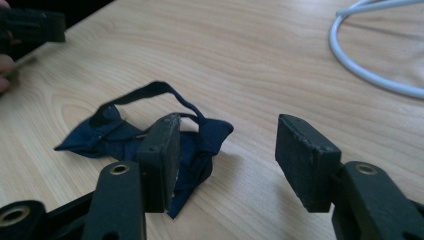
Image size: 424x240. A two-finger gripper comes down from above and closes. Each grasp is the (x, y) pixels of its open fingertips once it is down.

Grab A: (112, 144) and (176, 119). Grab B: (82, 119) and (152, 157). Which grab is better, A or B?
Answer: B

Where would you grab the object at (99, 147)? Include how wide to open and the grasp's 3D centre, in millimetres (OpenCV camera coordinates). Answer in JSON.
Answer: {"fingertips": [[138, 110], [152, 158]], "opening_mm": 48, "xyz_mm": [-46, 9, 152]}

